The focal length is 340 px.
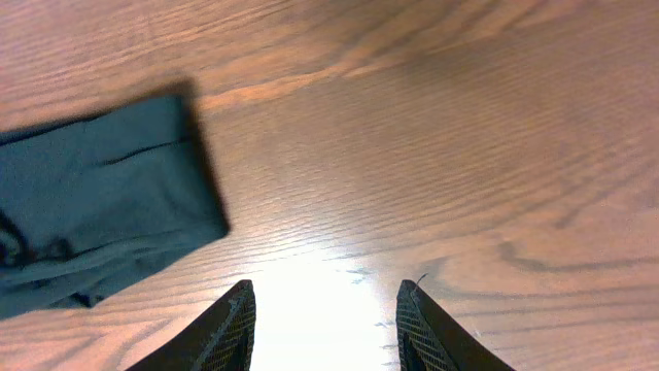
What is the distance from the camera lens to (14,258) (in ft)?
1.107

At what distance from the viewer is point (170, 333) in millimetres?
332

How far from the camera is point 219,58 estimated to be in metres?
0.315

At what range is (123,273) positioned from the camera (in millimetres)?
326

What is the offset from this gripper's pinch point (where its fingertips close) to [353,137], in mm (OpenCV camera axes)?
(25, -77, 212)

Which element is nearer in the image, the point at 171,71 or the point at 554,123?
the point at 554,123

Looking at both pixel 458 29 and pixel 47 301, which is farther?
pixel 47 301

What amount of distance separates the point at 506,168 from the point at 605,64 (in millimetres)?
120

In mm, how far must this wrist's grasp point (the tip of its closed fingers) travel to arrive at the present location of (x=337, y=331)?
245

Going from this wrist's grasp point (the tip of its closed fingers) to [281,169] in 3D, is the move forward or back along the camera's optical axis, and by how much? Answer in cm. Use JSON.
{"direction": "forward", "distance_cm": 22.0}

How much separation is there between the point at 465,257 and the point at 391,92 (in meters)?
0.163

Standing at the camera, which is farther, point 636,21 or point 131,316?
point 131,316

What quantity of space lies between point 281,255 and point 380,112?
0.529 ft

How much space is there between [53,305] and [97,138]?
7.06 inches

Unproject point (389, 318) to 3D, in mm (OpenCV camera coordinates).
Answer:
(59, 126, 311)

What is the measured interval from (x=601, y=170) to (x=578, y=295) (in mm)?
112

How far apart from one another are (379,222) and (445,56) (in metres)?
0.160

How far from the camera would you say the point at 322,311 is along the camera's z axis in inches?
12.46

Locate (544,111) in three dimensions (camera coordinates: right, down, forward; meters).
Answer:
(0.190, -0.063, 0.290)

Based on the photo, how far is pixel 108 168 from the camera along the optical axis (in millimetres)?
320

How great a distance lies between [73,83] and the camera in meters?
0.331

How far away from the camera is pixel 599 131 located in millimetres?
286

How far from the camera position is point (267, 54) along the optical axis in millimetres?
311

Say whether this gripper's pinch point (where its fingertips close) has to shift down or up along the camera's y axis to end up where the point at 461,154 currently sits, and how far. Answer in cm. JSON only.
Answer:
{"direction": "up", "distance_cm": 6.2}

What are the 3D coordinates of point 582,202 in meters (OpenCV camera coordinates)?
(0.224, 0.016, 0.290)
